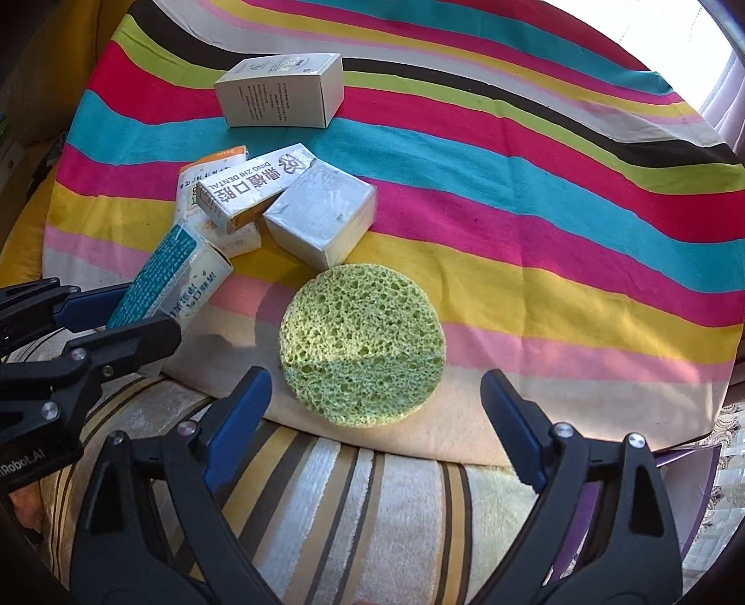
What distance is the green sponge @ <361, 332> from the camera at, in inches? Approximately 5.1 inches.
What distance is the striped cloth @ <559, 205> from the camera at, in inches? Approximately 7.5 inches.
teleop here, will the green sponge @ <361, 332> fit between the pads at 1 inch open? no
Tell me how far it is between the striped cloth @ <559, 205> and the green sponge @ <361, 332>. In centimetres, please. roughly 18.8 centimetres
